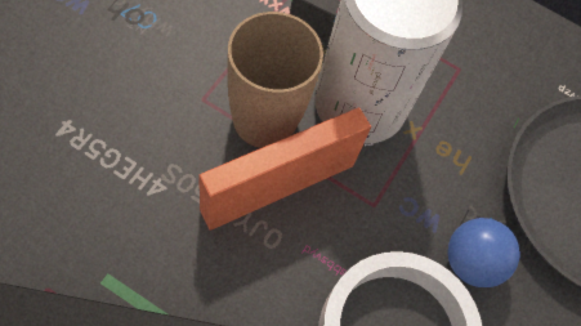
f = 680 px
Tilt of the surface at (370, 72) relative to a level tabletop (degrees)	90
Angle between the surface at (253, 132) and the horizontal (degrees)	84
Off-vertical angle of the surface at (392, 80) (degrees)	0
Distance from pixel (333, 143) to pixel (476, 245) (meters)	0.104
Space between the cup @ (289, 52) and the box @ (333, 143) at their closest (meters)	0.015
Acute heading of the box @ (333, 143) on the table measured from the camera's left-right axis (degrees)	28
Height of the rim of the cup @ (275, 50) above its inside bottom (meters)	0.079
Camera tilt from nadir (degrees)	26
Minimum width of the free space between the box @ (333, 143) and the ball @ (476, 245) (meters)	0.078
